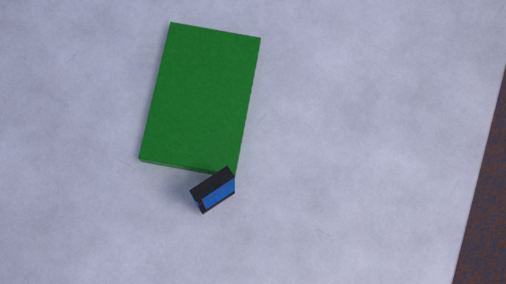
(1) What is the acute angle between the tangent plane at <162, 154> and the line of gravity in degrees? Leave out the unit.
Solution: 90
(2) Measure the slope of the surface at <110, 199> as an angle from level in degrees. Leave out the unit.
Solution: 0
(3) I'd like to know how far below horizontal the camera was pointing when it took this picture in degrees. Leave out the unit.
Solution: 76
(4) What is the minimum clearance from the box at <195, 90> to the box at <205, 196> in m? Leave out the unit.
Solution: 0.005
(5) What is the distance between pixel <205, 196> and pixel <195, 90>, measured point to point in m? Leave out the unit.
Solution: 0.116
